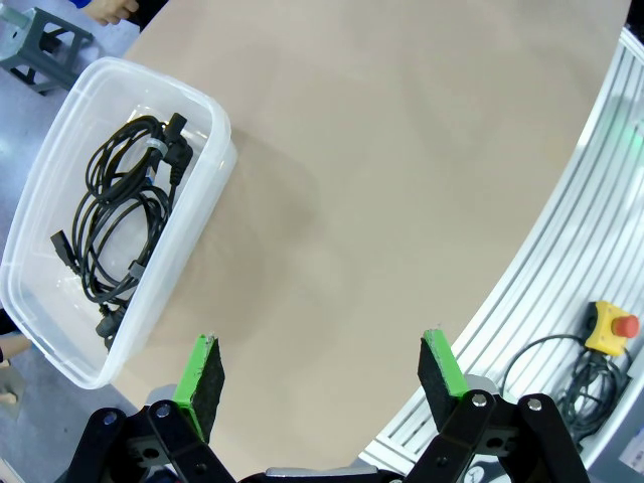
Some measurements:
What's the extra depth of the grey stool at (46,39) beyond the surface at (81,364)?
[a] 185 cm [b] 93 cm [c] 367 cm [d] 47 cm
Answer: [b] 93 cm
How far away from the viewer does the yellow emergency-stop box at (610,329) sit?
[a] 45 cm [b] 78 cm
Answer: [a] 45 cm
how far away is the yellow emergency-stop box at (610,329) from the grey stool at (46,39)
[a] 509 cm [b] 240 cm
Answer: [b] 240 cm
Now determine: the surface at (568,386) or the surface at (228,75), which is farther from the camera?
[a] the surface at (568,386) [b] the surface at (228,75)
Answer: [a] the surface at (568,386)
I want to know how far the surface at (179,358) is from the surface at (568,386).
[a] 7 cm [b] 64 cm [c] 14 cm [d] 30 cm
Answer: [b] 64 cm
In this picture, how far from the camera is the surface at (308,67)?
[a] 20 cm [b] 41 cm
Answer: [b] 41 cm
Now find how far the surface at (144,79) is from the surface at (198,143).
[a] 18 cm [b] 11 cm [c] 48 cm [d] 29 cm
Answer: [b] 11 cm
